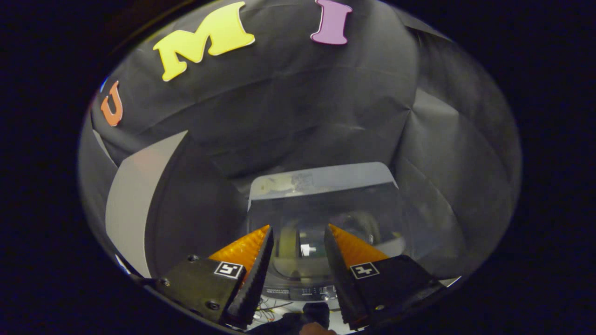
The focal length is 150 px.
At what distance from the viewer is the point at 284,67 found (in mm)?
415

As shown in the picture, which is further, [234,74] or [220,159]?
[220,159]

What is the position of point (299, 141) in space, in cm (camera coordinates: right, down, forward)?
(-1.8, -18.4, 85.9)

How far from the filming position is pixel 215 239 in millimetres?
232

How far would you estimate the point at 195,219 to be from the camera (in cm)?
19.7

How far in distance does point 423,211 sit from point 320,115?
0.75m

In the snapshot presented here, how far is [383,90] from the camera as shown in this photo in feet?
1.51

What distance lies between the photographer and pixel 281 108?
60.2cm

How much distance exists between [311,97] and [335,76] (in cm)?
15.5

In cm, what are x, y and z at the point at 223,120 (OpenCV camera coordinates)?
(-35.2, -25.0, 57.2)

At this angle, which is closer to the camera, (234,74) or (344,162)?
(234,74)

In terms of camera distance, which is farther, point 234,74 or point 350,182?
point 234,74

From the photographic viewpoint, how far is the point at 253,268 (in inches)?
2.78

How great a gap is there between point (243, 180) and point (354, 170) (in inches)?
40.46

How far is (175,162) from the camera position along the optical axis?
173 mm

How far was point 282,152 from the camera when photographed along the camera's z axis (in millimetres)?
924

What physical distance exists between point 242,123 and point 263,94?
193 millimetres

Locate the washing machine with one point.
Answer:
(302,274)
